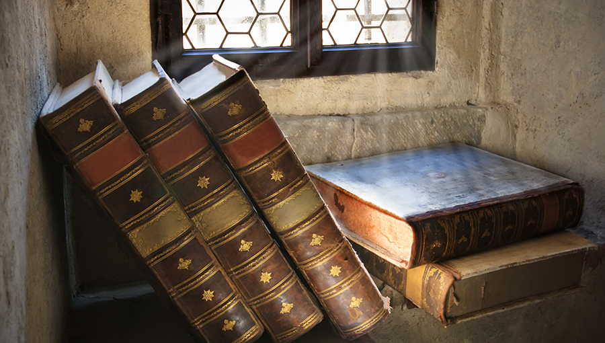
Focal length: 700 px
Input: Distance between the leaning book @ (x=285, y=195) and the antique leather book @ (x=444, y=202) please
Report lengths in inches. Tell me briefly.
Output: Going straight from the leaning book @ (x=285, y=195) to the antique leather book @ (x=444, y=202) covers 8.7 in.
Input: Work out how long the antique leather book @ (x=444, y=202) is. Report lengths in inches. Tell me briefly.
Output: A ruler laid along the antique leather book @ (x=444, y=202) would read about 13.8 in.
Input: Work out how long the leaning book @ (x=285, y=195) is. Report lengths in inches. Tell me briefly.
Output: The span of the leaning book @ (x=285, y=195) along its longest direction is 14.2 in.
